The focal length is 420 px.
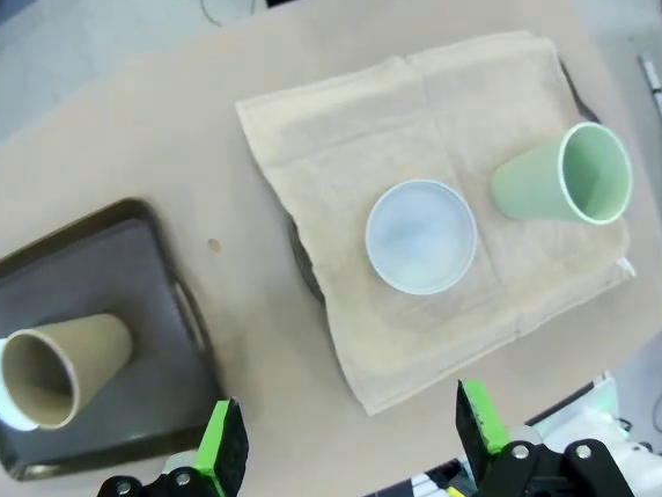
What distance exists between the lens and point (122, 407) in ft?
1.40

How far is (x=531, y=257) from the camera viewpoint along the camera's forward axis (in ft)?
1.52

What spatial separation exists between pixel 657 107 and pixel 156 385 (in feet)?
6.39

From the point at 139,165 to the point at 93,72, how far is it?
3.343 ft

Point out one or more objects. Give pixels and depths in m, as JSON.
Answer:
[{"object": "mat", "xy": [350, 136], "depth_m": 0.456}]

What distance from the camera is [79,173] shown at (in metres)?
0.41

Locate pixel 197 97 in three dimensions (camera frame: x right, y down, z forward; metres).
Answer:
(-0.149, -0.168, 0.433)

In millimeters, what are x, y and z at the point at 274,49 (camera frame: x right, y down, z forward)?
(-65, -231, 447)

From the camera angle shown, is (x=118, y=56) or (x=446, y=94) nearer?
(x=446, y=94)

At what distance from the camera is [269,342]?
1.498 feet

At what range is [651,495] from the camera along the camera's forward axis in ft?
1.17

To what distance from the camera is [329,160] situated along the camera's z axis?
17.87 inches

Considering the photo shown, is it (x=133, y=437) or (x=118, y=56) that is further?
(x=118, y=56)

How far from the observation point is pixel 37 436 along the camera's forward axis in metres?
0.40

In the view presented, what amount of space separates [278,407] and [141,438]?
0.561ft

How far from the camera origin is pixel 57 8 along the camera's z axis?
3.570ft

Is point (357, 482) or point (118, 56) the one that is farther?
point (118, 56)

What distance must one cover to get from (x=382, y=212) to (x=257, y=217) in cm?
13.5
